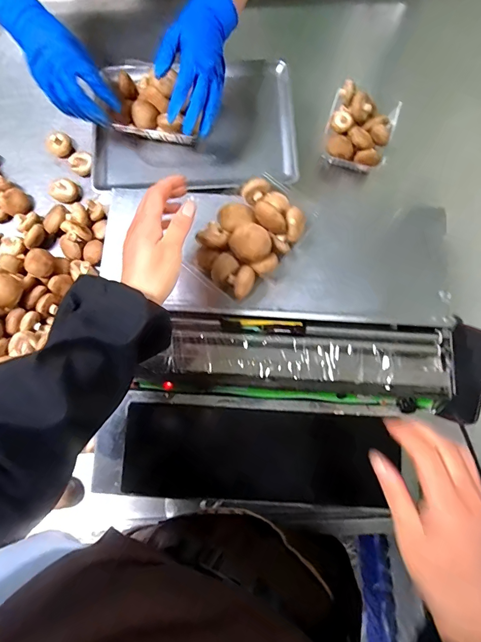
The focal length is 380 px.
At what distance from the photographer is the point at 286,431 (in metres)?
0.706

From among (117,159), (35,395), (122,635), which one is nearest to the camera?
(122,635)

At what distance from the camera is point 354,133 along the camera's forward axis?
0.690 meters

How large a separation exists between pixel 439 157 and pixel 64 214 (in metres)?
0.934

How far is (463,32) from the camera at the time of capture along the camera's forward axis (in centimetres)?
85.3

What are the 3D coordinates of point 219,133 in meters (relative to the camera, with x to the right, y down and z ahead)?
(-0.035, -0.321, 0.651)

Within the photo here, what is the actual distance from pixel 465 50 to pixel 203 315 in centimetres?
90.5

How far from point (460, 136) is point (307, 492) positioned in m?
0.934

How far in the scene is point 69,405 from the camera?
343 millimetres

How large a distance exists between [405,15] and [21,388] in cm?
109.3

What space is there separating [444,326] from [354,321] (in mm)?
118

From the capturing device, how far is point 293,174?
0.620 metres

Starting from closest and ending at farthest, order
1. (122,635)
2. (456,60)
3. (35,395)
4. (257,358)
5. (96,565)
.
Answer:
(122,635)
(96,565)
(35,395)
(257,358)
(456,60)

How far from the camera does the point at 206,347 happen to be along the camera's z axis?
517 mm

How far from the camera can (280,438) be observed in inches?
27.56

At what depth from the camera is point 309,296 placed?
1.720ft

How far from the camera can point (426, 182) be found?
41.17 inches

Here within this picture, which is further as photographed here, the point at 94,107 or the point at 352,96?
the point at 352,96

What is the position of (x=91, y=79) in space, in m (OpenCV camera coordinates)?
(-0.211, -0.341, 0.538)

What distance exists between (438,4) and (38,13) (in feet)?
2.716

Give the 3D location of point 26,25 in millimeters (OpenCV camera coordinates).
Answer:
(-294, -405, 522)

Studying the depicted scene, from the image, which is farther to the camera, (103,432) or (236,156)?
(236,156)
